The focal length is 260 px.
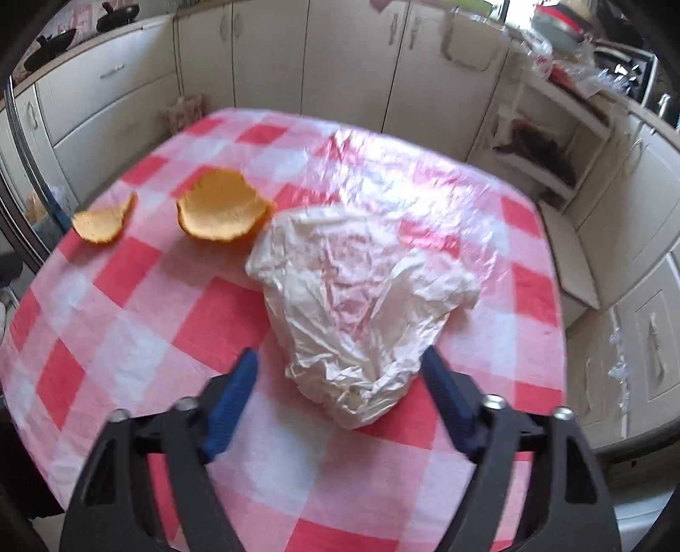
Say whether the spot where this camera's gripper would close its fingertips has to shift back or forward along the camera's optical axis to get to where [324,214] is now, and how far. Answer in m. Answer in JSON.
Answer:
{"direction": "forward", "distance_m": 0.035}

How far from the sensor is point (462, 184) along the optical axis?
25.7 centimetres

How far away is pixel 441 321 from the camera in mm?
141

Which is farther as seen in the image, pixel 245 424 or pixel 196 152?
pixel 196 152

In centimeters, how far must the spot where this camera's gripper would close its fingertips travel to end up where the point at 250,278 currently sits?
7.9

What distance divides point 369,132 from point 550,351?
31.7 cm

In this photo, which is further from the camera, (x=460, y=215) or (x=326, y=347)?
(x=460, y=215)

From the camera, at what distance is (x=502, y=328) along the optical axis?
162 millimetres

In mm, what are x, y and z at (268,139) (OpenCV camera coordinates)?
(-85, -170, 266)

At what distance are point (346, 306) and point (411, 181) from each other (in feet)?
0.58

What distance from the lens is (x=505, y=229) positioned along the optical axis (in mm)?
224

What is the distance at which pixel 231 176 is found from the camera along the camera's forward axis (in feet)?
0.59

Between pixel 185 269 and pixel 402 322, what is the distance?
146 mm

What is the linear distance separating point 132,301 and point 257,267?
0.10 metres

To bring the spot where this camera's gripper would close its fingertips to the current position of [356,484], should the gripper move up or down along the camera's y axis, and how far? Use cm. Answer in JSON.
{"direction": "down", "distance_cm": 6.3}

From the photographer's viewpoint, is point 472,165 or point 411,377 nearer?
point 411,377

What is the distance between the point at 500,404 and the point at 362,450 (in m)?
0.08

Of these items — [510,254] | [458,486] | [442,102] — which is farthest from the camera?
[442,102]

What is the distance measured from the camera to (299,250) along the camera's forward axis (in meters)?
0.15

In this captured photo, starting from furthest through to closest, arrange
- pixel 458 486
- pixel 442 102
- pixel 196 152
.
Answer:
pixel 442 102
pixel 196 152
pixel 458 486

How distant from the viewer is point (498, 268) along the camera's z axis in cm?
19.4

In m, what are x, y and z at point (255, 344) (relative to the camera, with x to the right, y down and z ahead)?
(-0.048, 0.034, 0.139)

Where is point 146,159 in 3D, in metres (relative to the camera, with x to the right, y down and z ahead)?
(-0.246, -0.158, 0.234)

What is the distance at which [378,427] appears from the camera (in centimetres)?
12.1

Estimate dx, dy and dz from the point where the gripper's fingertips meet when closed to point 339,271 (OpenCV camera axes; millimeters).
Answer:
(-2, -44, 10)

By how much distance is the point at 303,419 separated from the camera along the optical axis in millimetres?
119

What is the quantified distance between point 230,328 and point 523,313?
211 millimetres
